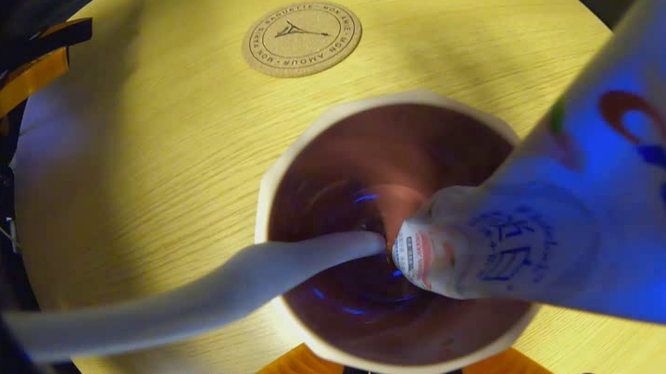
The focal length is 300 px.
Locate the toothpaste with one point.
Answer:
[624, 210]

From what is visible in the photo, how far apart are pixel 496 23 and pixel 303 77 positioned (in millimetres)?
174

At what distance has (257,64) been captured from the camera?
0.198 meters

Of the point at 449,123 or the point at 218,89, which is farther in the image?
the point at 218,89

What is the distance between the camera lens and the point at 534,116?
16.6cm

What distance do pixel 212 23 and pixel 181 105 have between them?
103 millimetres

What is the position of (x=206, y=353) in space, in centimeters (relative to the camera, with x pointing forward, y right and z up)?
(14.8, -8.8, -11.6)

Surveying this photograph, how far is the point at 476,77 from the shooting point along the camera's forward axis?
178 millimetres

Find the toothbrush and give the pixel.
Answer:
(198, 298)

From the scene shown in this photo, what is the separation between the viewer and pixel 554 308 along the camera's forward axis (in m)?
0.129

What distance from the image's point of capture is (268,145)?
0.585 feet

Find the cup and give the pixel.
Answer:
[393, 233]

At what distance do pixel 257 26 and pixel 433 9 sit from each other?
0.489 feet

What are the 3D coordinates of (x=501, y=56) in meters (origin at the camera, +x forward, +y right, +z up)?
(0.181, 0.124, 0.117)

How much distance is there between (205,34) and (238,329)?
0.851 ft

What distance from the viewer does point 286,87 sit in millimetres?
189

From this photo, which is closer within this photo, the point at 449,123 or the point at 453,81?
the point at 449,123

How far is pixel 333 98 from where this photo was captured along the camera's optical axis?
183mm

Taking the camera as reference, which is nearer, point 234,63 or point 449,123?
point 449,123

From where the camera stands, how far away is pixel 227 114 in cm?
18.8

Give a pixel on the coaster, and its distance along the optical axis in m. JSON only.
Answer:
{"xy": [302, 38], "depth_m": 0.201}
